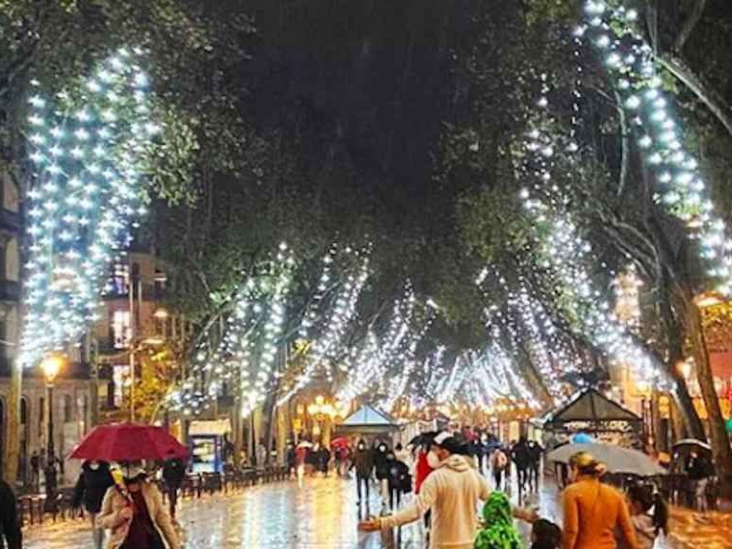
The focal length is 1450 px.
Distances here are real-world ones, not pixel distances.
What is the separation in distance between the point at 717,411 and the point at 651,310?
1647 cm

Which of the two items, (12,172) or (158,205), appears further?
(158,205)

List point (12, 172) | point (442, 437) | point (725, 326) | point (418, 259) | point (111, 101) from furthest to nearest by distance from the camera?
point (418, 259) > point (725, 326) > point (12, 172) > point (111, 101) > point (442, 437)

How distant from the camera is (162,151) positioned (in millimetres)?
27792

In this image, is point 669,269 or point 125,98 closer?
point 125,98

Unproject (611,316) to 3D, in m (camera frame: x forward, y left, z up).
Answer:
(53.03, -8.94, -1.55)

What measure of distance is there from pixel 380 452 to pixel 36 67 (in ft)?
48.7

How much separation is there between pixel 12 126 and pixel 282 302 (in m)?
33.9

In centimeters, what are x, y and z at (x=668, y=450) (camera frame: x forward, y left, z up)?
(5330, -1107, -644)

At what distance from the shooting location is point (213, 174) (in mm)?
51202

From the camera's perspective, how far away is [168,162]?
29.8 metres

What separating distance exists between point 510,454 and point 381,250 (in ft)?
33.0

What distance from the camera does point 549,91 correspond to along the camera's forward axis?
36052mm

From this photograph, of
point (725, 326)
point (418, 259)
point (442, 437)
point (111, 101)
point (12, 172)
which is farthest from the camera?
point (418, 259)

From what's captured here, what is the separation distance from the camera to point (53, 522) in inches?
1385

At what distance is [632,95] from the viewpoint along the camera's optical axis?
3166cm

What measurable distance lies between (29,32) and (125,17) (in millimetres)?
1830

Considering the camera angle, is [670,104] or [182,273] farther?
[182,273]

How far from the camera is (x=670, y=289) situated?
37.2 metres

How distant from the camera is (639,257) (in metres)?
37.5

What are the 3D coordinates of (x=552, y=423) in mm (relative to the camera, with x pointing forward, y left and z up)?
(30128, -3861, -3092)

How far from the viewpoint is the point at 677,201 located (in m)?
33.4

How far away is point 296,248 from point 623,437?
64.1ft
